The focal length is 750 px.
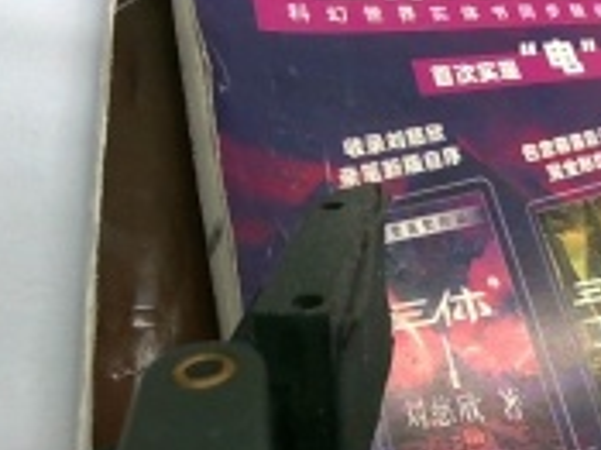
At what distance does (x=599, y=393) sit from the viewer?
0.147 metres

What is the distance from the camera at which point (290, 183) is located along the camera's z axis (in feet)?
0.493

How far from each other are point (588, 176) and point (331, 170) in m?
0.067

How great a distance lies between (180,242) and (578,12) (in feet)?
0.427

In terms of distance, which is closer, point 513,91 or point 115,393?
point 115,393

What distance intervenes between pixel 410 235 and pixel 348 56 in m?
0.045

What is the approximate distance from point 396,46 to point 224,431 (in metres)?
0.130

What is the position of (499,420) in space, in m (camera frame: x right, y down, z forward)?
(0.038, 0.038, 0.140)

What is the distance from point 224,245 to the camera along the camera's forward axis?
0.467 ft

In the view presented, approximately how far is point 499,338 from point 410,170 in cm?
4.1

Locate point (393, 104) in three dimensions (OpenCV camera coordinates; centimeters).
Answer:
(2.1, -2.7, 16.8)

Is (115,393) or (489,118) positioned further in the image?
(489,118)

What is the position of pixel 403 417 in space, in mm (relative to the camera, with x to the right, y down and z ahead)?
(19, 35, 136)

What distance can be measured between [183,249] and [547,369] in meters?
0.077

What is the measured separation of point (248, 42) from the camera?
16.2 centimetres

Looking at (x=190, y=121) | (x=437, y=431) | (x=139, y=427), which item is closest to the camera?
(x=139, y=427)

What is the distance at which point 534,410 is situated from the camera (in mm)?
142

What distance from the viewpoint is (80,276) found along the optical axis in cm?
15.3

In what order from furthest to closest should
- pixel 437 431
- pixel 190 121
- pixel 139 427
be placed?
pixel 190 121 > pixel 437 431 > pixel 139 427

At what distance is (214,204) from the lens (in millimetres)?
148

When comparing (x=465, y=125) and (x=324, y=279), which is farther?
(x=465, y=125)

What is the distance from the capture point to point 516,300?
6.03 inches

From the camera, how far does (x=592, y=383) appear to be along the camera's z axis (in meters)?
0.148
